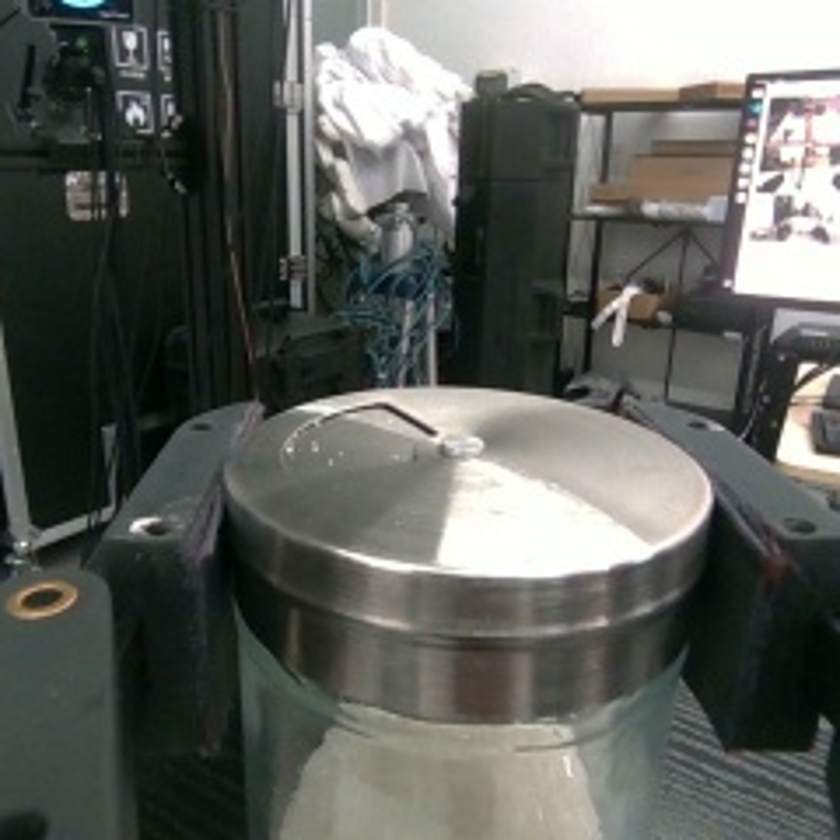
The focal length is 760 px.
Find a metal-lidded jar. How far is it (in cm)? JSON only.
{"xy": [467, 526], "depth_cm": 7.1}
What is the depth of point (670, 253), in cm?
290.3
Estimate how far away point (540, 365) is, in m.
2.320
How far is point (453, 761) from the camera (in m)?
0.069
